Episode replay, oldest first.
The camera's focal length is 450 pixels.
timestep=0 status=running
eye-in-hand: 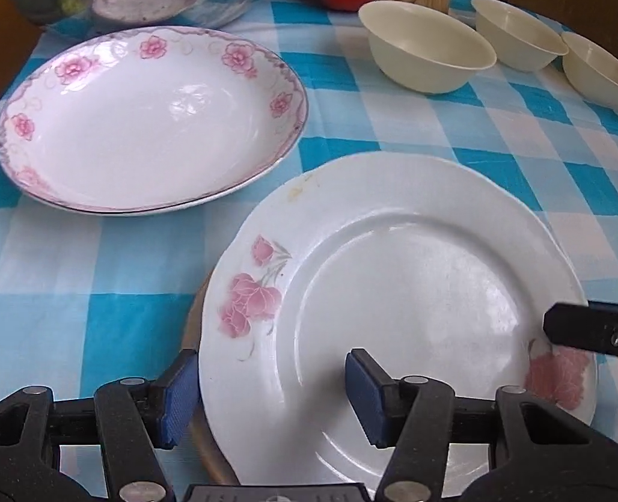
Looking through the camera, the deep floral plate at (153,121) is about 0.265 m away.
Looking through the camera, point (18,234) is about 0.205 m away.
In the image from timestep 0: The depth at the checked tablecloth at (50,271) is 0.197 m.
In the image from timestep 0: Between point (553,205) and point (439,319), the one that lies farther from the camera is point (553,205).
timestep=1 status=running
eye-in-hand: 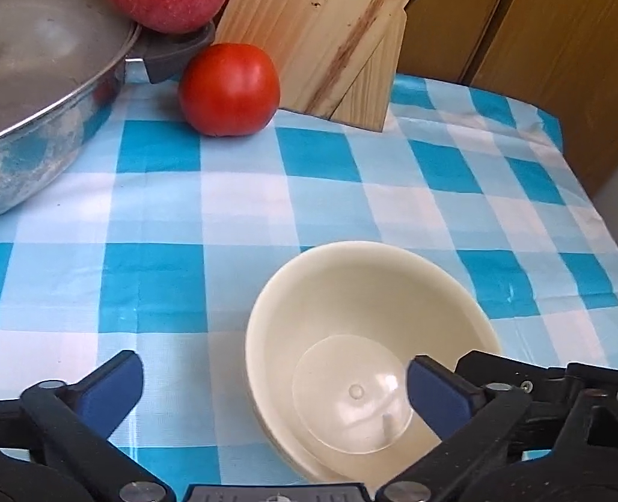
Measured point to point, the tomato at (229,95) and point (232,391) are 0.179 m apart.
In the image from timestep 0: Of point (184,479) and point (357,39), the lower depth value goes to point (184,479).
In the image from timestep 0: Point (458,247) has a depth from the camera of 0.190 m.
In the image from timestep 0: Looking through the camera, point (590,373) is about 0.166 m away.
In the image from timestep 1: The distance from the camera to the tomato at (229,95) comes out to 0.271 m.
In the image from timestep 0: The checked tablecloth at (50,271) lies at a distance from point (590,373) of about 0.259 m.
